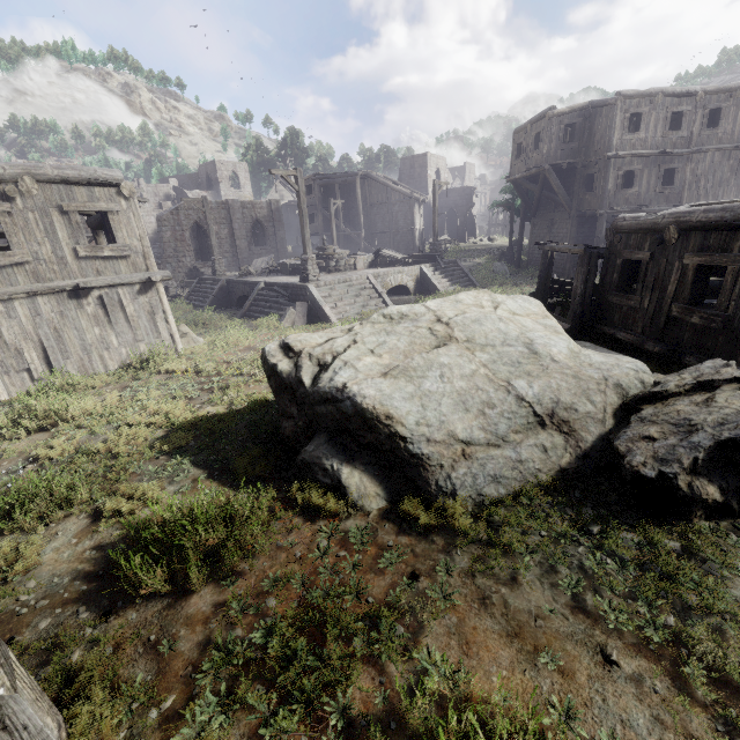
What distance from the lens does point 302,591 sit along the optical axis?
393 centimetres

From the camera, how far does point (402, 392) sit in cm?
531

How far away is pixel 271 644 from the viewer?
3.28 m

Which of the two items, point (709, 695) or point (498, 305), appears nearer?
point (709, 695)

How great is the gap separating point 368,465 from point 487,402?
6.56 ft

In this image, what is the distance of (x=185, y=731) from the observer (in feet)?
9.28

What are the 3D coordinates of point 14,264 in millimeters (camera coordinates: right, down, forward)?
(-9264, -2757, 9641)

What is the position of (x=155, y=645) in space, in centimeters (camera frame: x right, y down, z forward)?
(-203, 261, 350)

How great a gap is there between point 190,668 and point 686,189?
2918cm

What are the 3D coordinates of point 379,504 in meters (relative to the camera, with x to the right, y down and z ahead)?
(0.13, 1.84, 5.07)

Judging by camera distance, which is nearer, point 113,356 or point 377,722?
point 377,722

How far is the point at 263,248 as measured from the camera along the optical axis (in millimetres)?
42188

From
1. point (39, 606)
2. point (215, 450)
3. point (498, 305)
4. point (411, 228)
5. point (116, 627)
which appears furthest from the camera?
point (411, 228)

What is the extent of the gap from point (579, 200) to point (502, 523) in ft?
80.0

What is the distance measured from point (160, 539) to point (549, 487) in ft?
16.5

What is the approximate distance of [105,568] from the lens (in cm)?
439

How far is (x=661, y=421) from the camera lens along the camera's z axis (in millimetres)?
4977

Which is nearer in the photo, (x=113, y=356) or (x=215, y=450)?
(x=215, y=450)

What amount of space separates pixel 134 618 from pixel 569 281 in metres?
16.4

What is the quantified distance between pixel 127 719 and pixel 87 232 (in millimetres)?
48423

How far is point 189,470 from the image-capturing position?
6152 mm

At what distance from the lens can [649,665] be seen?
3076 mm

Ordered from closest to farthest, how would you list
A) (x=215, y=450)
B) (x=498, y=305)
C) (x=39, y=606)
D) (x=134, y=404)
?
(x=39, y=606), (x=215, y=450), (x=498, y=305), (x=134, y=404)
